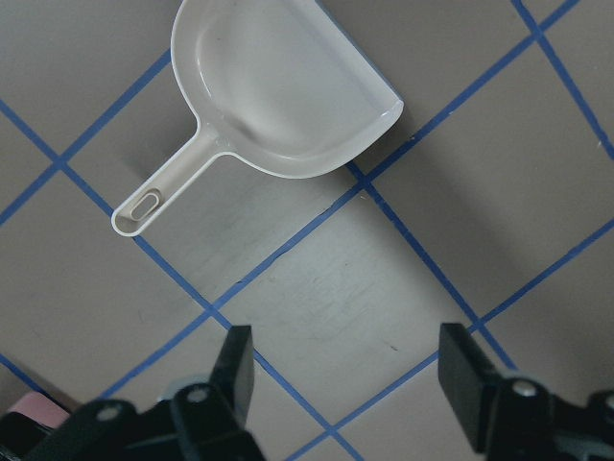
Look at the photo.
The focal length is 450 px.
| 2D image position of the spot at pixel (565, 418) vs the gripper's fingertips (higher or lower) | lower |
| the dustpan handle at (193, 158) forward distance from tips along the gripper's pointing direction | 28.1 centimetres |
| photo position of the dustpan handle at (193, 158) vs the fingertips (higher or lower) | higher |
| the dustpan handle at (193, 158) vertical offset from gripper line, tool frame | up: 4.9 centimetres |
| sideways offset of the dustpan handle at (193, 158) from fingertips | left: 13.4 centimetres |
